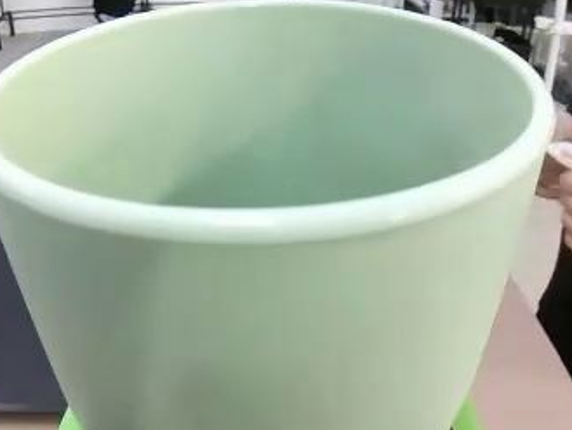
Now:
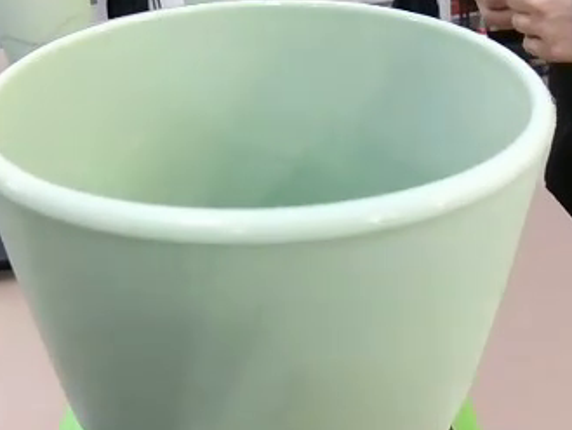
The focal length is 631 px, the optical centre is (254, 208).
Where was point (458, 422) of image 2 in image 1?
on the gripper
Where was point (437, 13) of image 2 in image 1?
hidden
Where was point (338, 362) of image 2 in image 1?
on the gripper
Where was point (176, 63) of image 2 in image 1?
moved
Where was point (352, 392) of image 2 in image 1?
on the gripper
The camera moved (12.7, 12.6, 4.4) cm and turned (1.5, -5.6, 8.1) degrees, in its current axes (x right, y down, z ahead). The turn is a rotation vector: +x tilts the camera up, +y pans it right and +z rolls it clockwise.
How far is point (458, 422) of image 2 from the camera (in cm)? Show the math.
Match in image 1: it moves with the camera, so can't triangulate
Estimated depth ≈ 11.4 cm
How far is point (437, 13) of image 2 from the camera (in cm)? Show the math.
Match in image 1: hidden, so can't triangulate
Estimated depth ≈ 303.8 cm
